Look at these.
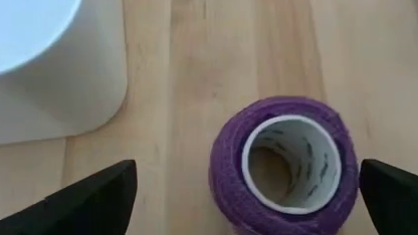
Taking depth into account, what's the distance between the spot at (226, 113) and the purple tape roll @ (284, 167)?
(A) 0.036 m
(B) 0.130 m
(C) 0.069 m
(A) 0.036 m
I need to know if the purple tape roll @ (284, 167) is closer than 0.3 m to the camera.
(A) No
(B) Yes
(B) Yes
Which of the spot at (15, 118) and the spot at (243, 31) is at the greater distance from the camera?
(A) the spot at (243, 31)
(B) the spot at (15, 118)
(A) the spot at (243, 31)
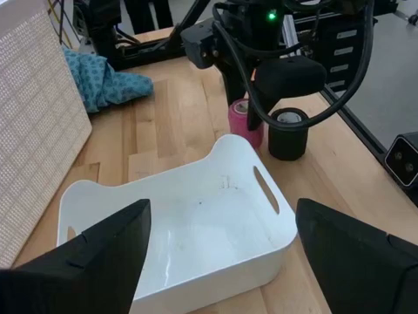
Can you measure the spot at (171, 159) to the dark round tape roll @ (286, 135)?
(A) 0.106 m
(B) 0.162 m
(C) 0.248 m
(B) 0.162 m
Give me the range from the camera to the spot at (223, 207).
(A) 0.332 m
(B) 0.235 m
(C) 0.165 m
(A) 0.332 m
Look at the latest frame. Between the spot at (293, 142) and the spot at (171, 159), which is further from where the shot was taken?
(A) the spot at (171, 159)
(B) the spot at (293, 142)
(A) the spot at (171, 159)
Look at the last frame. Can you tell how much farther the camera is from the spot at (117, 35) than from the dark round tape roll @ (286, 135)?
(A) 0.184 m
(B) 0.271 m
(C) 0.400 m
(B) 0.271 m
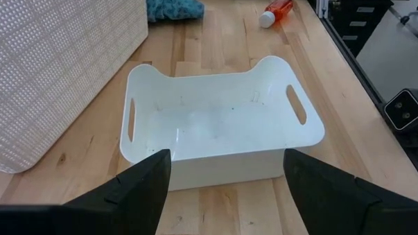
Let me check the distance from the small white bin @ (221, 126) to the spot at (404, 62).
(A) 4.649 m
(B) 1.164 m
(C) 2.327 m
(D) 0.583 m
(C) 2.327 m
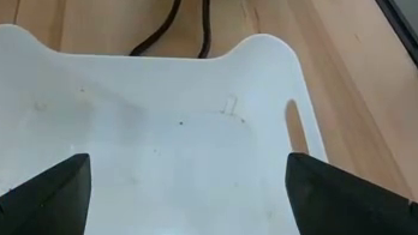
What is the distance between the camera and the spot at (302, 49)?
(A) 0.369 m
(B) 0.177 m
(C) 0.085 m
(A) 0.369 m
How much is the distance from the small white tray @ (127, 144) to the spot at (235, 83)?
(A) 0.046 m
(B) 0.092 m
(B) 0.092 m
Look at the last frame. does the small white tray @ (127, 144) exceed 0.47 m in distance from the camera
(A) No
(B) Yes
(A) No
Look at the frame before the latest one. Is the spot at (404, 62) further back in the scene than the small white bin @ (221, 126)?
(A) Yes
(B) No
(A) Yes
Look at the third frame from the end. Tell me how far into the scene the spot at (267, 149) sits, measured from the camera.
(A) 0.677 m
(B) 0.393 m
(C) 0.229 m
(B) 0.393 m
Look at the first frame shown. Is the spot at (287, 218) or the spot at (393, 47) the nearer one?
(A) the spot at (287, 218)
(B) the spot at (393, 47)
(A) the spot at (287, 218)
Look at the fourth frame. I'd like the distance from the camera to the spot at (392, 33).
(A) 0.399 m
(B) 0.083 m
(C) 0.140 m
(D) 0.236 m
(A) 0.399 m
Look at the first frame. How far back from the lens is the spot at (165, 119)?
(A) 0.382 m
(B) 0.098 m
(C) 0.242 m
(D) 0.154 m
(D) 0.154 m
